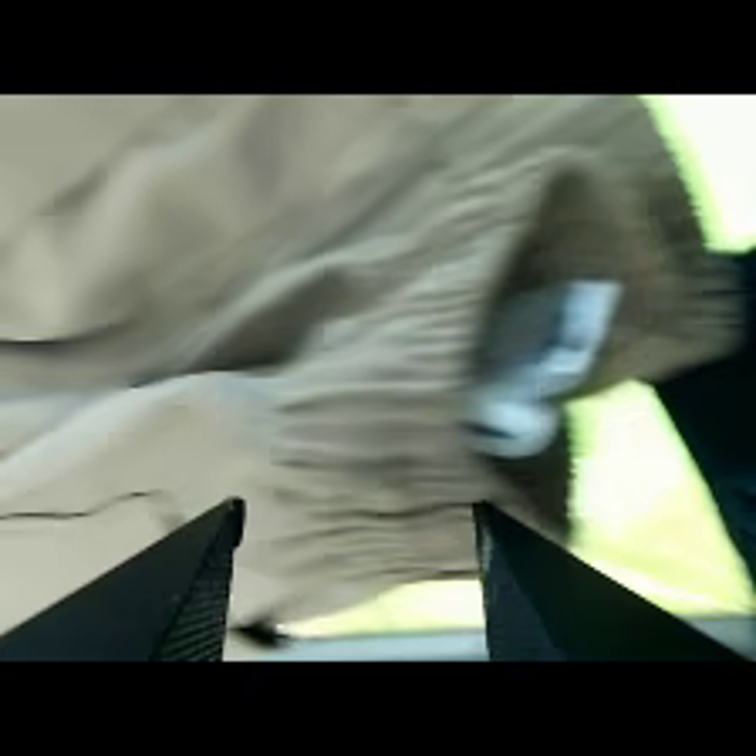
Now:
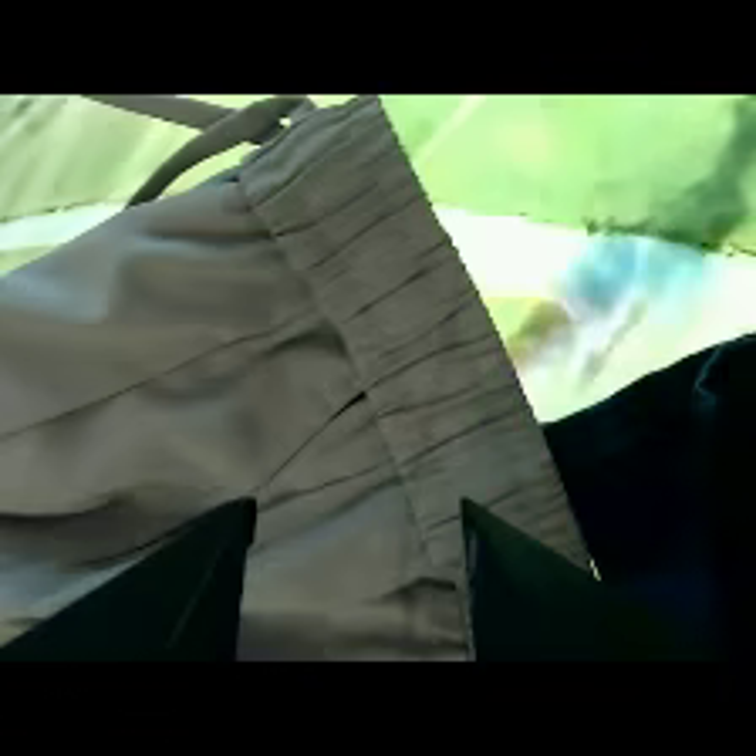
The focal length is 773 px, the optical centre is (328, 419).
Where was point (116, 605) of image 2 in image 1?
on the gripper
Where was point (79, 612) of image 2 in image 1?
on the gripper
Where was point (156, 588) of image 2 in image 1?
on the gripper
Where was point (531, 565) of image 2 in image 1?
on the gripper
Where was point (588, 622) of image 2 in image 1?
on the gripper
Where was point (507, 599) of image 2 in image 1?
on the gripper
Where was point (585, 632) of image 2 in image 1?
on the gripper
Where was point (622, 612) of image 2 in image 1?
on the gripper
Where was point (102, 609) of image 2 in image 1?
on the gripper
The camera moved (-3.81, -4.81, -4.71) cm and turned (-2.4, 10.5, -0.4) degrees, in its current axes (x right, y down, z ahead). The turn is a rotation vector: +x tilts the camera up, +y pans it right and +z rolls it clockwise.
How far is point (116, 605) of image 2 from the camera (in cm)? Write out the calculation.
Match in image 1: it moves with the camera, so can't triangulate
Estimated depth ≈ 11.5 cm
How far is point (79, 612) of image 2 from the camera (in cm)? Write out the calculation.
Match in image 1: it moves with the camera, so can't triangulate
Estimated depth ≈ 11.2 cm
